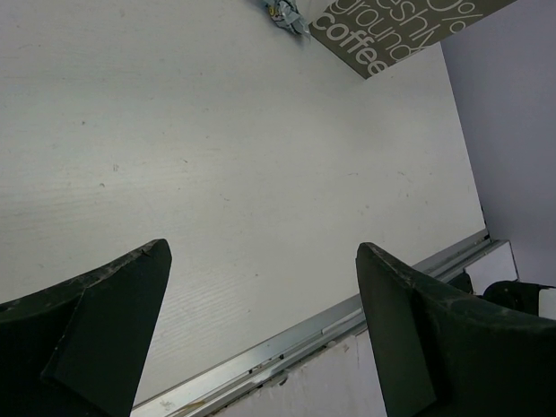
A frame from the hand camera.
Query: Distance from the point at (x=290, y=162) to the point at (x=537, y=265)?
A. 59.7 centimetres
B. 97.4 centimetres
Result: A.
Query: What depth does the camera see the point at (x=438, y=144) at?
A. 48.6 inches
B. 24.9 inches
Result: B.
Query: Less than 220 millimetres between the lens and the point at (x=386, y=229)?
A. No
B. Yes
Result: A.
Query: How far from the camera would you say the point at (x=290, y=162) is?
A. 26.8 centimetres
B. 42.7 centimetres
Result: B.
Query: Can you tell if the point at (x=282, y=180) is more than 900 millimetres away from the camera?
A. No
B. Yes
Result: A.
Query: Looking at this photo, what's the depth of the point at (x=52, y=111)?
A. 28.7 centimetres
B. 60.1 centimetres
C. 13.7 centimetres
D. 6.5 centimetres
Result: A.
